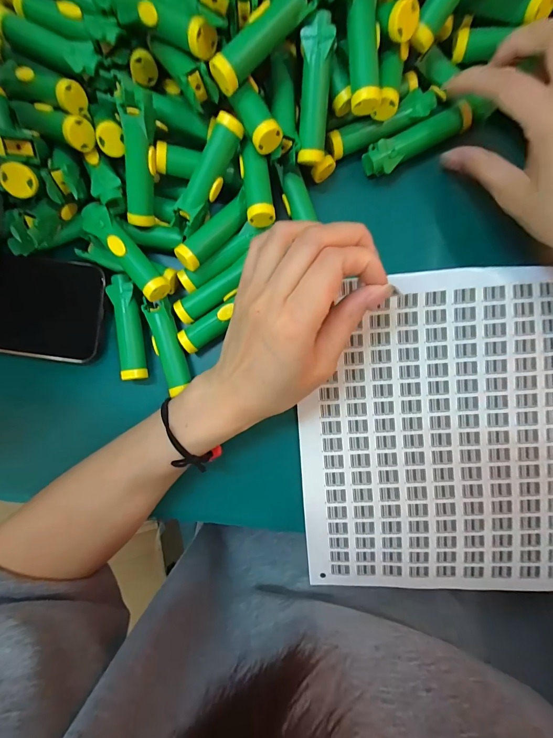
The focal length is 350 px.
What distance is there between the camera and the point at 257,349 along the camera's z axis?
7.83 inches

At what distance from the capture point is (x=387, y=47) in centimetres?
23.2

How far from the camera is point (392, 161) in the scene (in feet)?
0.838

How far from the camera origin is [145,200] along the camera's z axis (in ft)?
0.820

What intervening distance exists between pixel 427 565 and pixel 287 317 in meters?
0.225

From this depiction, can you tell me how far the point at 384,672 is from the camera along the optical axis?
0.726 ft

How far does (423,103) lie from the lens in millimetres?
252

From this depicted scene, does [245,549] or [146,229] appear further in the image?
[245,549]

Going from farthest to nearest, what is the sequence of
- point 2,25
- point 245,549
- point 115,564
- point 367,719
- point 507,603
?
point 115,564 > point 245,549 > point 507,603 > point 2,25 > point 367,719

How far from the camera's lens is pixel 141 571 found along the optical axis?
52.6 centimetres

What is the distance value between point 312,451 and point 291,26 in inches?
11.11

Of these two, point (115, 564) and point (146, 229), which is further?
point (115, 564)

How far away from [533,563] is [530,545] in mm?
16

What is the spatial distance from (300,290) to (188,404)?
110mm

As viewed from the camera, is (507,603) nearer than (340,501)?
No

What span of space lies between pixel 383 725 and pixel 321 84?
0.398m

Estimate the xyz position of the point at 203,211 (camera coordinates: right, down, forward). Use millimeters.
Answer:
(-52, -112, 247)

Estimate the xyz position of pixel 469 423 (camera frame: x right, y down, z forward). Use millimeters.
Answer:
(142, 40, 254)

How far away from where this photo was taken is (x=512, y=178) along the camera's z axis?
22.0cm

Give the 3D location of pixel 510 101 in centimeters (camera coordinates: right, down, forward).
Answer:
(13.8, -15.8, 20.4)

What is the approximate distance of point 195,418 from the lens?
0.229m

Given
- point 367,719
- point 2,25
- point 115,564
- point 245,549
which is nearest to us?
point 367,719

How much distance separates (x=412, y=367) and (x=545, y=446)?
10.9 centimetres
